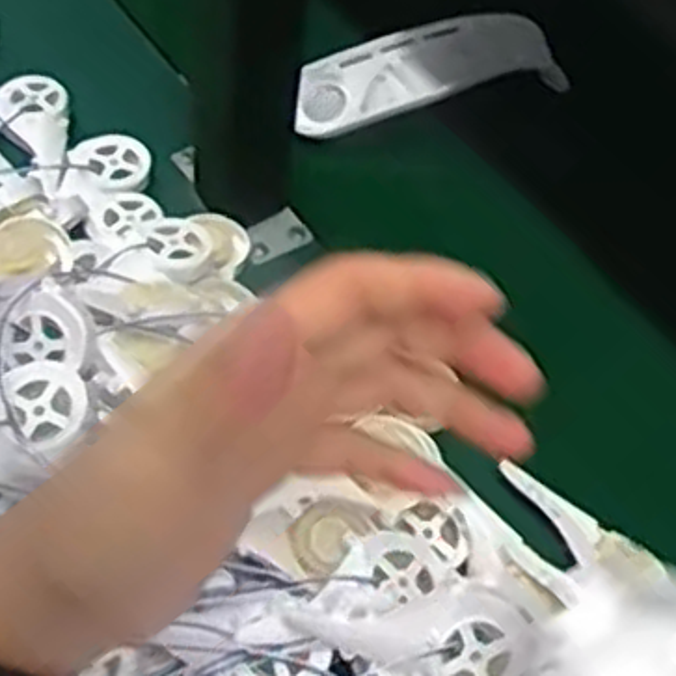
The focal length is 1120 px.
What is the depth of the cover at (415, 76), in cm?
72.6
